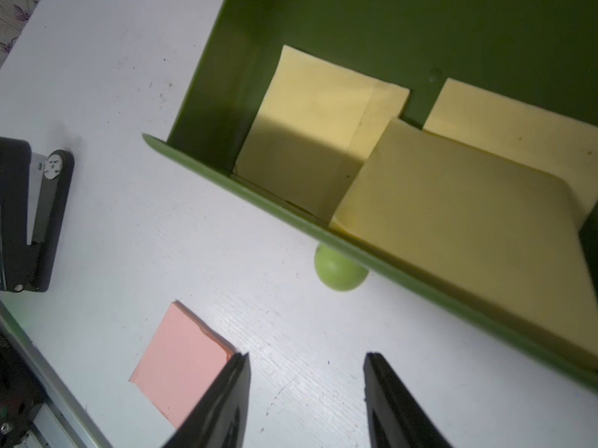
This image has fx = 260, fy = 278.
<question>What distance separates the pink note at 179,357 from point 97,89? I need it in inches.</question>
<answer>11.9</answer>
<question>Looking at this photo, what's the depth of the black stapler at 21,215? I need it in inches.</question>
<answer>10.4</answer>
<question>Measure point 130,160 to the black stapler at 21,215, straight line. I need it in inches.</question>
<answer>4.7</answer>
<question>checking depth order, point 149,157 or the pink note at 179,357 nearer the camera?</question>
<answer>pink note at 179,357</answer>
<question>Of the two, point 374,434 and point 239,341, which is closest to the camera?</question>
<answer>point 374,434</answer>
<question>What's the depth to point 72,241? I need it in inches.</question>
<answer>11.1</answer>
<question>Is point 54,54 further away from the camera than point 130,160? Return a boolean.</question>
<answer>true</answer>
